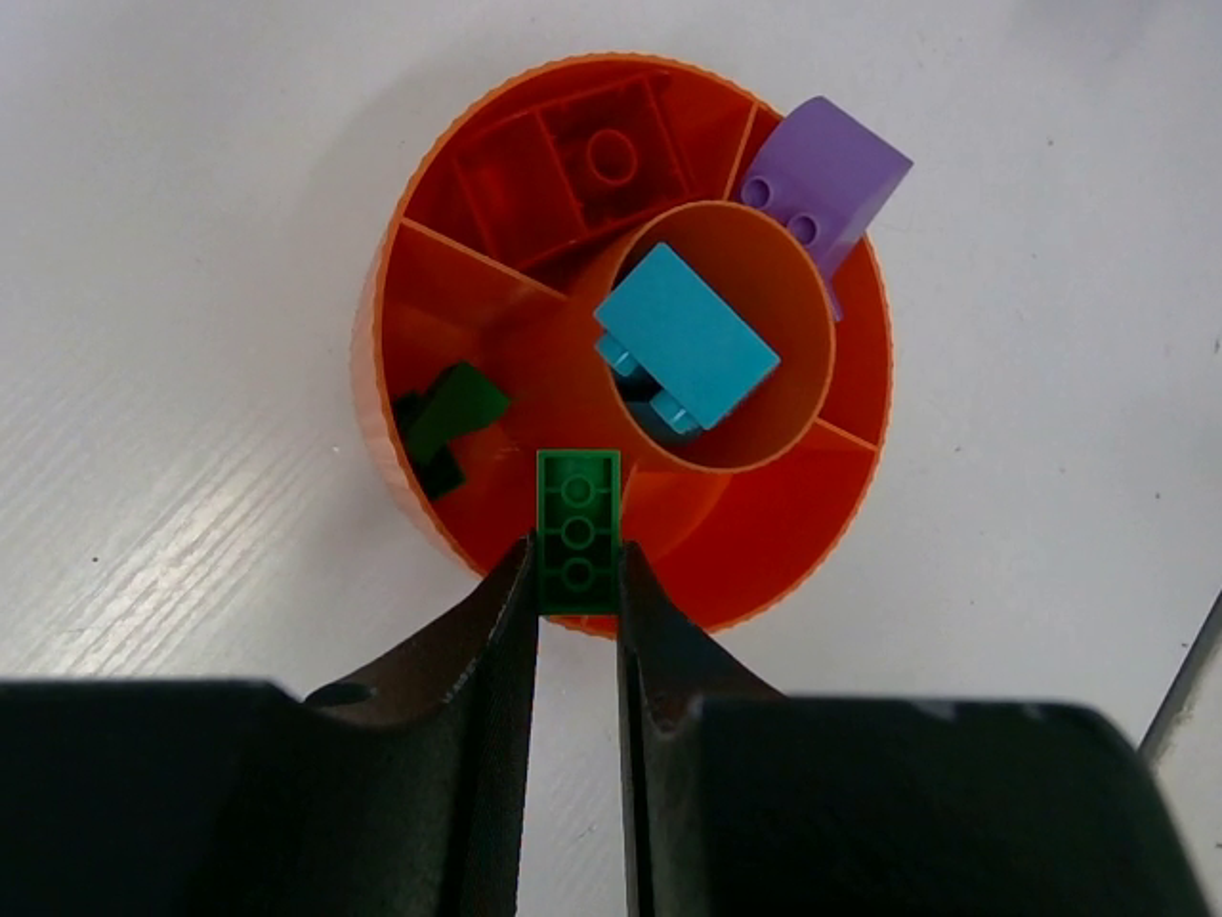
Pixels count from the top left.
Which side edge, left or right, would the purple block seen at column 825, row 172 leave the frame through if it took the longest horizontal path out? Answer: left
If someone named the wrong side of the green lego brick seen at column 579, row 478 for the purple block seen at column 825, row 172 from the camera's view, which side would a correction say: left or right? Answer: right
